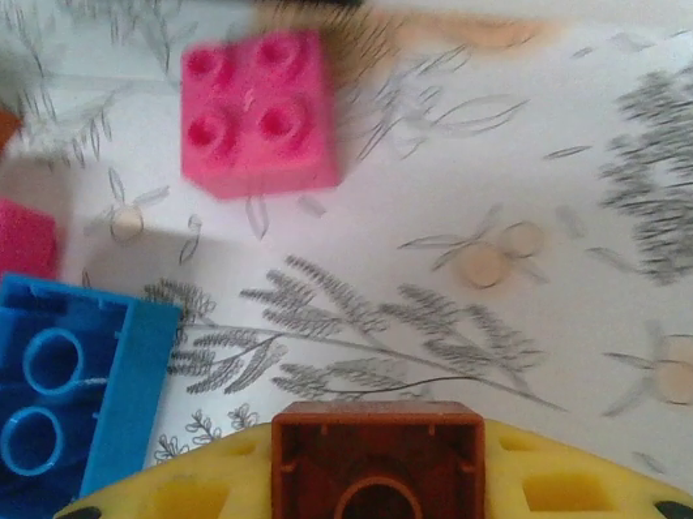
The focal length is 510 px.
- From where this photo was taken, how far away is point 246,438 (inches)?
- 3.3 in
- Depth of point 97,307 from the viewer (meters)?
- 0.115 m
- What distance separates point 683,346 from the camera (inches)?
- 4.1 in
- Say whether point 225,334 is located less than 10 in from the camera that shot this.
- yes
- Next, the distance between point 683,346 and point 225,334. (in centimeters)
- 10.3 cm
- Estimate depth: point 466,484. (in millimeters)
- 73 mm
